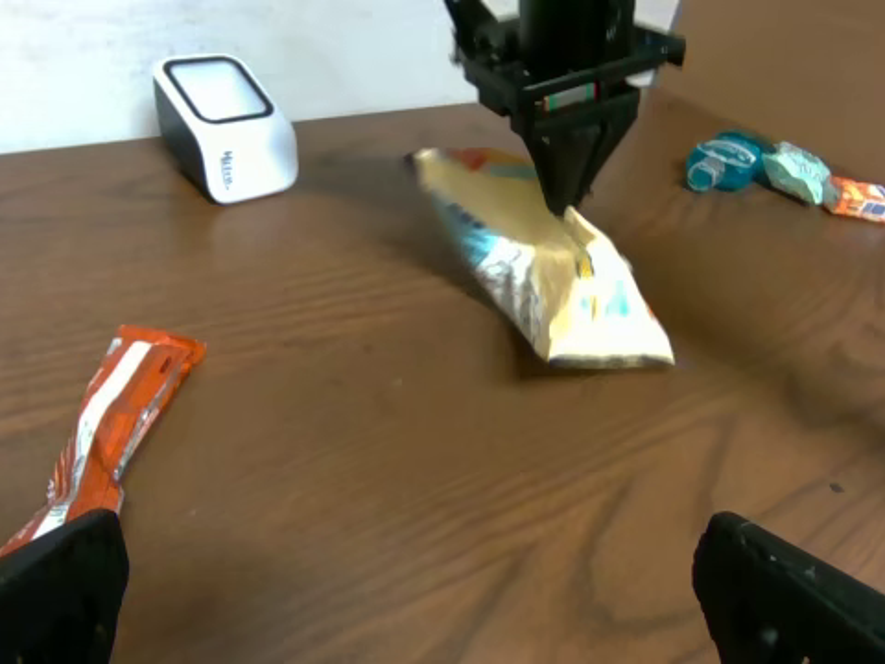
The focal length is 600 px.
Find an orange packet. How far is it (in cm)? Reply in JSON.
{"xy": [150, 360], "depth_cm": 35.5}
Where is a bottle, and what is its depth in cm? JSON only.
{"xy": [723, 165], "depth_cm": 69.1}
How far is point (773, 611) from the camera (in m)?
0.076
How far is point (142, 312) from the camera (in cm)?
39.5
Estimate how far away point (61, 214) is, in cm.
46.8
